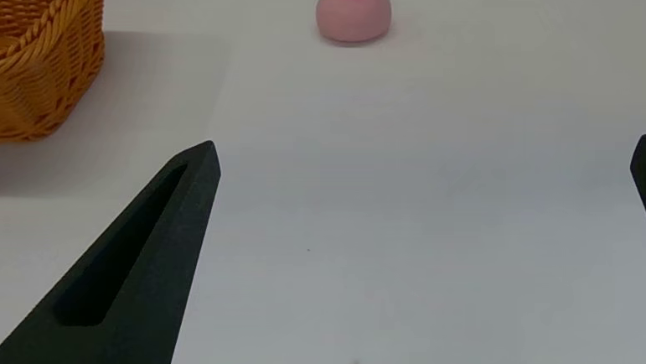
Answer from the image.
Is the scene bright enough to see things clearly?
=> Yes, it's fairly well lit.
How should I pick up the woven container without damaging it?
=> Hold it gently by its rim or support it from below, without squeezing the weave hard.
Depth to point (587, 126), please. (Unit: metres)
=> 0.375
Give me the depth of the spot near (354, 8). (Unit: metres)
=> 0.448
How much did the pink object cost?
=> I can't tell its price from the photo.
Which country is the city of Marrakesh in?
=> Marrakesh is in Morocco.
